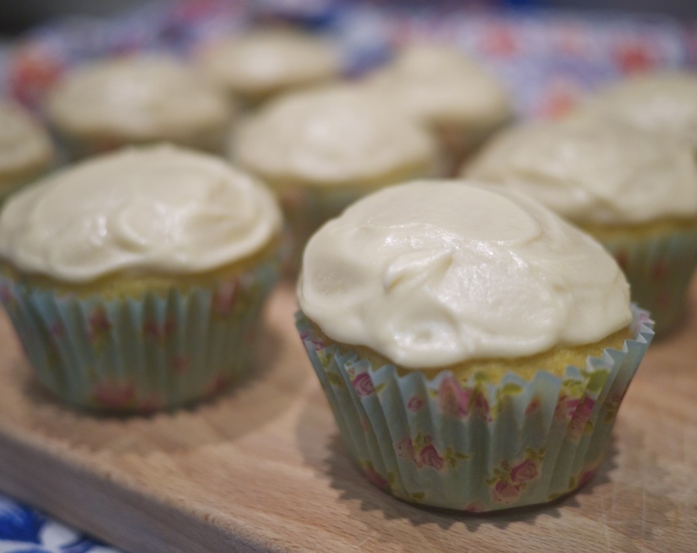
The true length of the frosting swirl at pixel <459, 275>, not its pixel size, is 6.4 cm.
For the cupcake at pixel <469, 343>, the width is 7.1 cm.
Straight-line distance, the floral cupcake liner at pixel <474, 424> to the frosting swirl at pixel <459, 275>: 2.9 cm.
